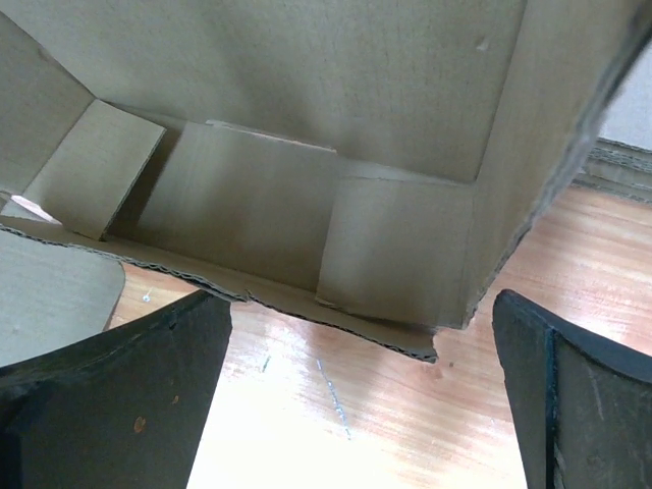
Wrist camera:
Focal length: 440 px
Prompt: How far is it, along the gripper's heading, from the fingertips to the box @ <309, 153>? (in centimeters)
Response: About 6.8 centimeters along the axis.

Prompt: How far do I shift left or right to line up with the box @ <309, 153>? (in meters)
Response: Roughly 0.024 meters left for the box @ <309, 153>.

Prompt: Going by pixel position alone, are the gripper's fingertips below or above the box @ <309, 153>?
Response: The gripper's fingertips appear below the box @ <309, 153> in the picture.

